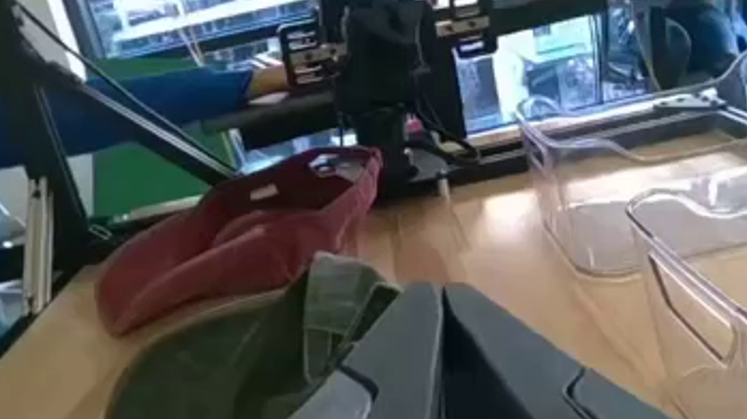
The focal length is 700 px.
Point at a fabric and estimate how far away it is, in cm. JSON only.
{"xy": [234, 249], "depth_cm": 62.0}
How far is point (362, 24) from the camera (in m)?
0.566
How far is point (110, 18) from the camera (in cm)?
329.6
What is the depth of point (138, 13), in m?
3.297
